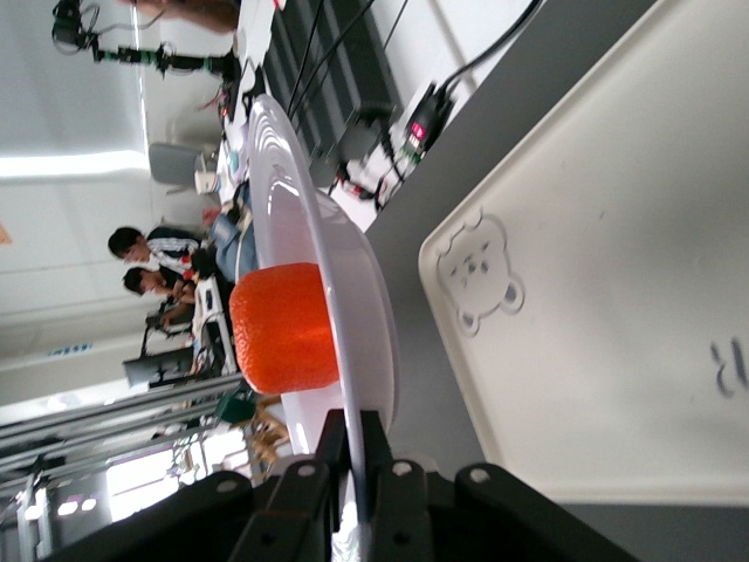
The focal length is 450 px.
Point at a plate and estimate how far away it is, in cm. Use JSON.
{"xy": [352, 305], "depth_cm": 15.0}
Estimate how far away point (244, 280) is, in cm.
21.3
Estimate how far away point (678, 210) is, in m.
0.266
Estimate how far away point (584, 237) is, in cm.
32.1
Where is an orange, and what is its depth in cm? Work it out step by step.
Position in the image: (283, 329)
Edge pixels: (271, 267), (292, 391)
Size in pixels = sqrt((292 - 271)**2 + (391 - 267)**2) = 126 px
Real size ~ 5.8 cm
Depth = focal length * real size / size in pixels = 450 * 5.8 / 126 = 20.7 cm
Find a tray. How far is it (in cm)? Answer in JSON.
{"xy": [609, 294], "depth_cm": 31.2}
